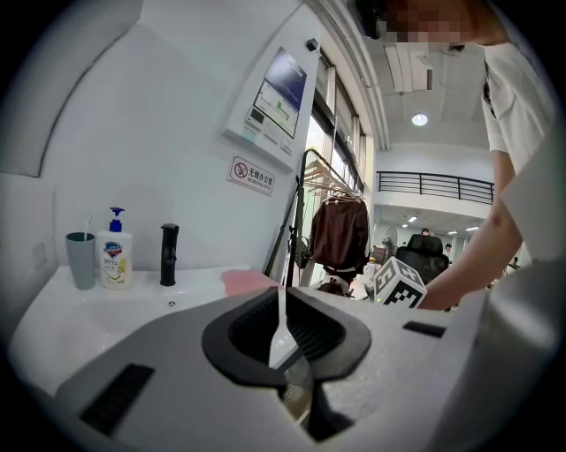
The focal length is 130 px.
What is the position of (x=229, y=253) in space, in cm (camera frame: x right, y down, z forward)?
(-23.2, 14.0, 56.3)

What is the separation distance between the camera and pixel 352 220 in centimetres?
115.3

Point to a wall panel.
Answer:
(281,102)

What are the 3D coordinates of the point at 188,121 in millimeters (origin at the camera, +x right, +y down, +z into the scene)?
(-337, -369, 355)

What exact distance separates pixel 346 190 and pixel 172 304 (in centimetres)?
116.5

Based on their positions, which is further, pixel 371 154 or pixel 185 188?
pixel 371 154

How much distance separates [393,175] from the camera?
14.726ft

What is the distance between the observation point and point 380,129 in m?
3.840

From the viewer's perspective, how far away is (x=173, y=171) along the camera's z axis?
36.3 cm

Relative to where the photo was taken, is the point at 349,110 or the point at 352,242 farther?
the point at 349,110

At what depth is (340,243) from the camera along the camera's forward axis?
3.999 feet

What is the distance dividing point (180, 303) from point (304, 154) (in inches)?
36.81

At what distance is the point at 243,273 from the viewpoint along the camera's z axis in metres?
0.513

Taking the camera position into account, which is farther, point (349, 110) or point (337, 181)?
point (349, 110)

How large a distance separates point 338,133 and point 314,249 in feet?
6.464

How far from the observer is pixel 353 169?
2913 millimetres

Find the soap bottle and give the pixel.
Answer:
[116, 251]

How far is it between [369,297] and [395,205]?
20.015ft

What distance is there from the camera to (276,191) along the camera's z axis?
2.401ft
